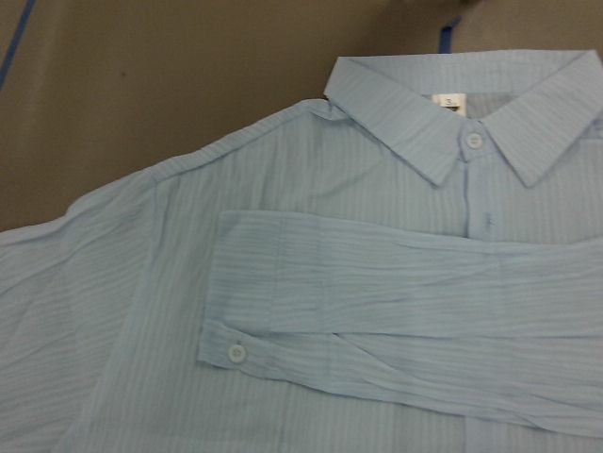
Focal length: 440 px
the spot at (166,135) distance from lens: 0.37 m
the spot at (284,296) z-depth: 0.31 m
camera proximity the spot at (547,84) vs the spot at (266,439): The spot at (266,439)
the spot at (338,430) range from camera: 0.28 m
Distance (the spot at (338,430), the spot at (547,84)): 0.30 m
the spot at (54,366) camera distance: 0.31 m
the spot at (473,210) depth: 0.32 m
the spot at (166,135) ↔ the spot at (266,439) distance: 0.25 m
